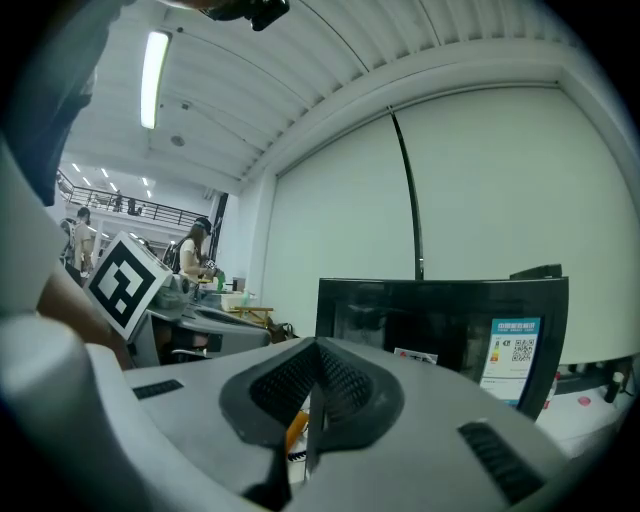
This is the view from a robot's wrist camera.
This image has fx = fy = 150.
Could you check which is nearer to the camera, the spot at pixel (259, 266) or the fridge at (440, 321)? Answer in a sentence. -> Between the spot at pixel (259, 266) and the fridge at (440, 321), the one closer to the camera is the fridge at (440, 321).
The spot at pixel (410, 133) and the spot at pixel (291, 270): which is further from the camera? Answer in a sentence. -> When the spot at pixel (410, 133) and the spot at pixel (291, 270) are compared by camera distance, the farther is the spot at pixel (291, 270).
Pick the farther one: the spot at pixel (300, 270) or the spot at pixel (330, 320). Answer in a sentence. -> In terms of distance to the camera, between the spot at pixel (300, 270) and the spot at pixel (330, 320) the larger belongs to the spot at pixel (300, 270).
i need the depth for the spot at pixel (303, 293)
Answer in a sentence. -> Relative to the camera, the spot at pixel (303, 293) sits at a depth of 1.3 m.
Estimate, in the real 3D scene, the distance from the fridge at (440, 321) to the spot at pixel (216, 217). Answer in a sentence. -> The spot at pixel (216, 217) lies at a distance from the fridge at (440, 321) of about 6.8 m.
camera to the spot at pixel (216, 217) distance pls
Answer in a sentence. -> From where the picture was taken, the spot at pixel (216, 217) is about 5.2 m away.
